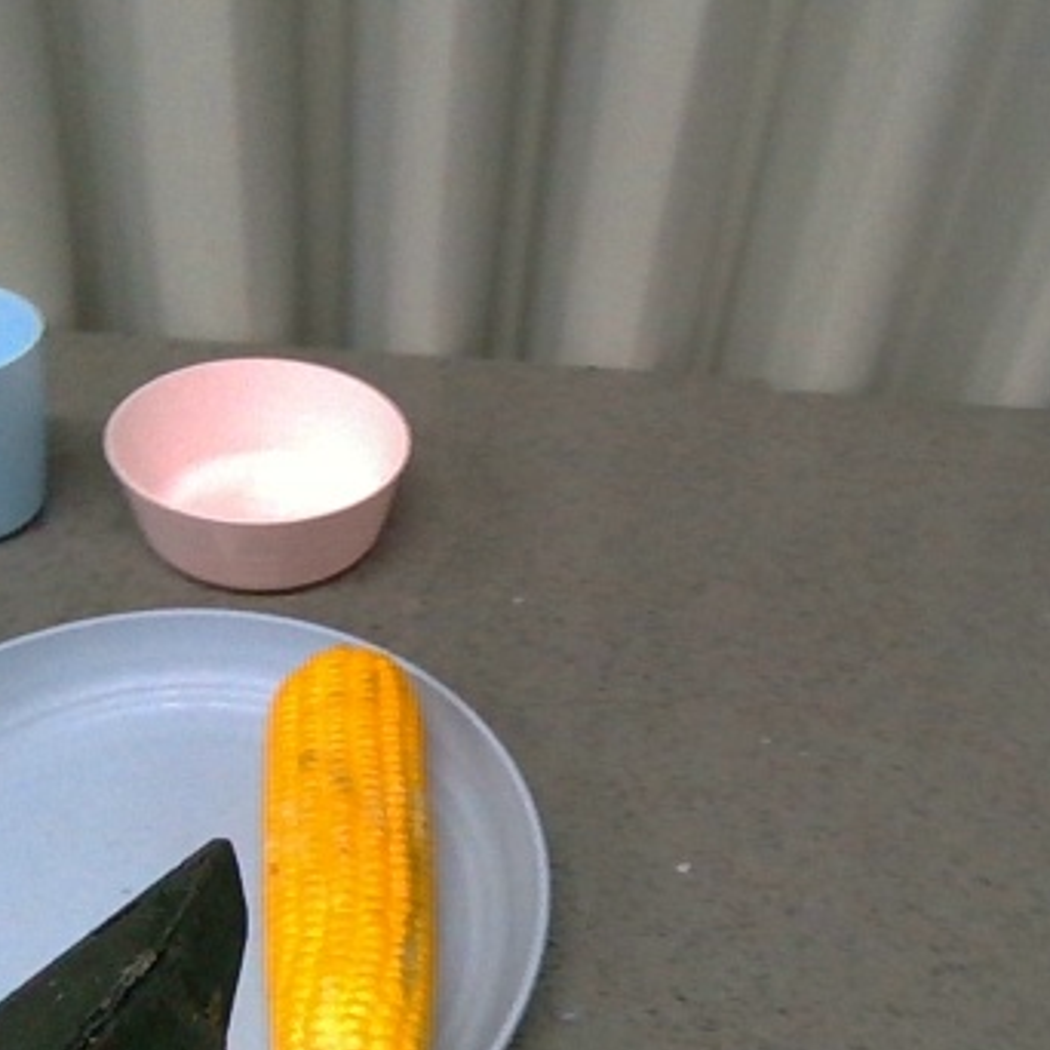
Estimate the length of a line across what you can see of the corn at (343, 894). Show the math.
Actual span ≈ 4.6 cm
Opposite edges: (265, 894), (434, 894)
Span in pixels = 434 - 265 = 169 px
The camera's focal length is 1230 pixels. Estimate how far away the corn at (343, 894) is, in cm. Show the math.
Depth = focal length · actual span / span in pixels = 1230 · 4.6 / 169 = 33.5 cm
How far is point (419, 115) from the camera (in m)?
0.591
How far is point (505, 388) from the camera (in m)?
0.654
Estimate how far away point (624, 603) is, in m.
0.519
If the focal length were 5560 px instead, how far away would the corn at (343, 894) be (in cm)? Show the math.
Depth = focal length · actual span / span in pixels = 5560 · 4.6 / 169 = 151.3 cm
